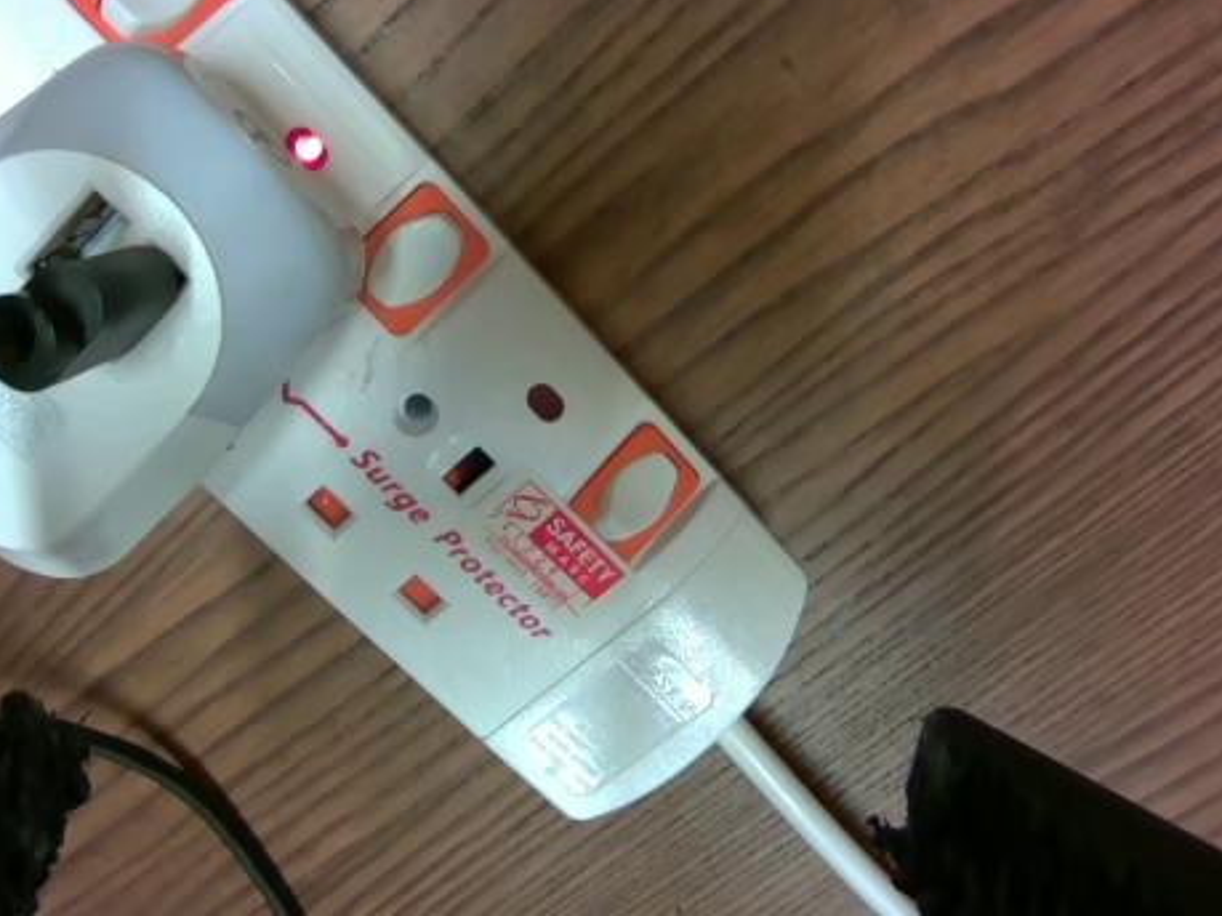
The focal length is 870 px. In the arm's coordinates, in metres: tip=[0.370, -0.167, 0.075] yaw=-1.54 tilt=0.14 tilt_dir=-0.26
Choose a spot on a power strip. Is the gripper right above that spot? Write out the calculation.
Power strip: at (464, 475)
Spot straight below the gripper: (484, 541)
Gap right in the image ≈ -0.004 m
Gap up in the image ≈ 0.012 m
Image right, in the arm's axes = (cos(yaw), sin(yaw)) = (cos(-1.54), sin(-1.54)) = (0.031, -1.000)
Image up, in the arm's axes = (-sin(yaw), cos(yaw)) = (1.000, 0.031)
Move = gap right × image right + gap up × image up = -0.004 × (0.031, -1.000) + 0.012 × (1.000, 0.031) = (0.012, 0.004) m
New position = tip + move = (0.370, -0.167) + (0.012, 0.004) = (0.382, -0.163) m
Length of the move = √(0.012² + 0.004²) = 0.013 m
Lined up (within 0.02 m)? 0.013 < 0.02, so yes
